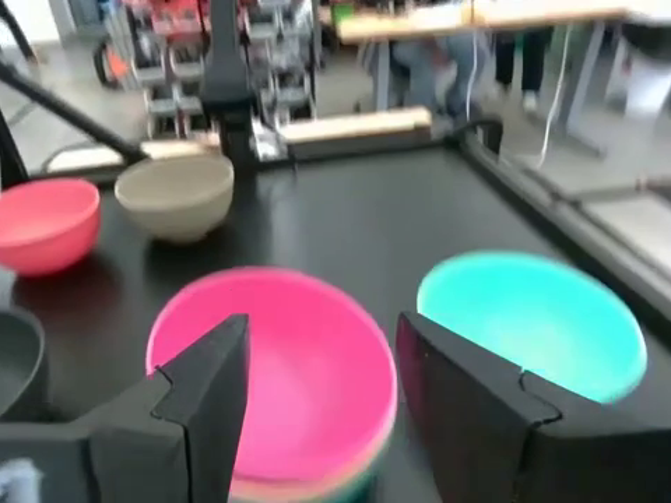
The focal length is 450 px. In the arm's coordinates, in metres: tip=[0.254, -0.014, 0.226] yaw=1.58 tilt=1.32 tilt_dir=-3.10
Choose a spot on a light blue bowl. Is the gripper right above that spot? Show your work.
Light blue bowl: pixel (510, 299)
Spot straight below the gripper: below the image
Offset right in the image ~ 0.172 m
Offset up in the image ~ 0.219 m
Image right, in the arm's axes = (cos(yaw), sin(yaw)) = (cos(1.58), sin(1.58)) = (-0.009, 1.000)
Image up, in the arm's axes = (-sin(yaw), cos(yaw)) = (-1.000, -0.009)
Move = offset right * image right + offset up * image up = 0.172 * (-0.009, 1.000) + 0.219 * (-1.000, -0.009) = (-0.221, 0.170) m
New position = tip + move = (0.254, -0.014) + (-0.221, 0.170) = (0.033, 0.156) m
Length of the move = sqrt((-0.221)**2 + 0.170**2) = 0.279 m
Lined up (within 0.02 m)? 0.279 >= 0.02, so no
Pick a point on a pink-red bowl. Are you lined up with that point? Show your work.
Pink-red bowl: pixel (322, 405)
Spot straight below the gripper: below the image
Offset right in the image ~ -0.001 m
Offset up in the image ~ 0.112 m
Image right, in the arm's axes = (cos(yaw), sin(yaw)) = (cos(1.58), sin(1.58)) = (-0.009, 1.000)
Image up, in the arm's axes = (-sin(yaw), cos(yaw)) = (-1.000, -0.009)
Move = offset right * image right + offset up * image up = -0.001 * (-0.009, 1.000) + 0.112 * (-1.000, -0.009) = (-0.112, -0.002) m
New position = tip + move = (0.254, -0.014) + (-0.112, -0.002) = (0.142, -0.016) m
Length of the move = sqrt((-0.112)**2 + (-0.002)**2) = 0.112 m
Lined up (within 0.02 m)? 0.112 >= 0.02, so no
